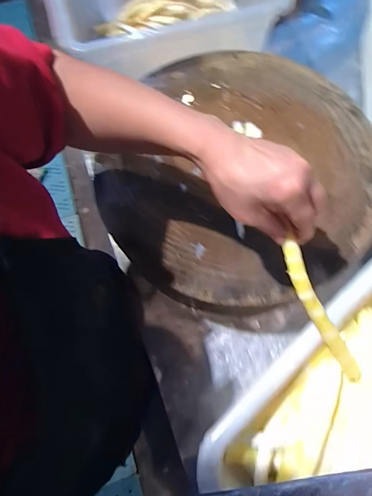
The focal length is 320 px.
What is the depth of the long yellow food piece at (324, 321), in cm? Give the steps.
Endpoints: (284, 241), (353, 381)
Actual size ≈ 16.0 cm
Apparent size = √((353 - 284)² + (381 - 241)²) = 156 px
Depth = focal length · actual size / apparent size = 320 · 16.0 / 156 = 32.8 cm
